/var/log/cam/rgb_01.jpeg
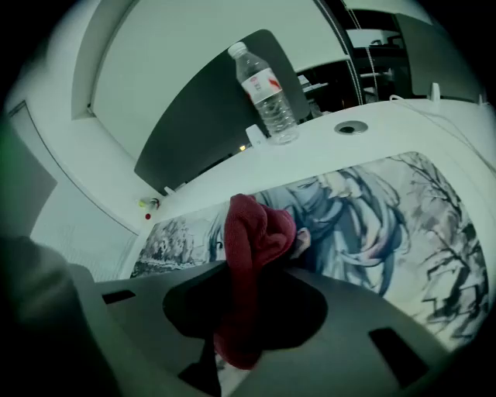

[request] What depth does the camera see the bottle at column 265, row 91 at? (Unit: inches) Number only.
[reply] 6.5
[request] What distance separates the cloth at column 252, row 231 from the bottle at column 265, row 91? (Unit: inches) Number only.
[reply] 9.1
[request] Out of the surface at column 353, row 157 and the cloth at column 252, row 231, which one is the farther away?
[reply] surface at column 353, row 157
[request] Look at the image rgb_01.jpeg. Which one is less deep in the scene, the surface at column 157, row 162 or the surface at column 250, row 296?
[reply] surface at column 250, row 296
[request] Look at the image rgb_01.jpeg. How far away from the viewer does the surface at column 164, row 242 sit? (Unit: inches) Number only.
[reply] 10.9
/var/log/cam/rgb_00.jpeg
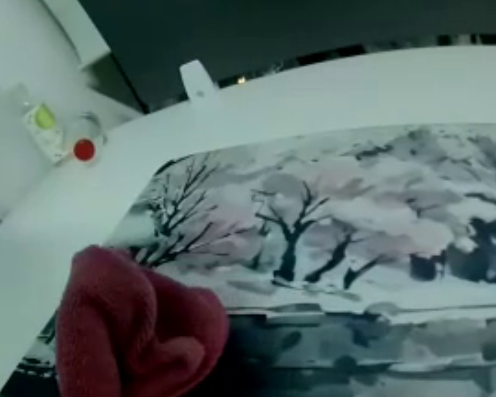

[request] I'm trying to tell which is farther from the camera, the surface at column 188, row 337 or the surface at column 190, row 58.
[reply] surface at column 190, row 58
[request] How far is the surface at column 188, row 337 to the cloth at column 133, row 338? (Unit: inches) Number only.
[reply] 0.8
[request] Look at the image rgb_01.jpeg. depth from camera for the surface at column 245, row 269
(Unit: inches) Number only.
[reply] 3.4
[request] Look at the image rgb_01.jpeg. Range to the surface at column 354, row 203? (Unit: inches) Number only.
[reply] 3.7
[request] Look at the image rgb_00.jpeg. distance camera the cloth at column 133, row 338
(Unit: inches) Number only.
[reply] 3.1
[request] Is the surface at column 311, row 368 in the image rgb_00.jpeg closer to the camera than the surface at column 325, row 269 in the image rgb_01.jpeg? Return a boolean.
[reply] false
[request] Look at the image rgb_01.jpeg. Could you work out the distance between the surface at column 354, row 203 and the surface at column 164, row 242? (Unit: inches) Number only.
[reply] 16.0
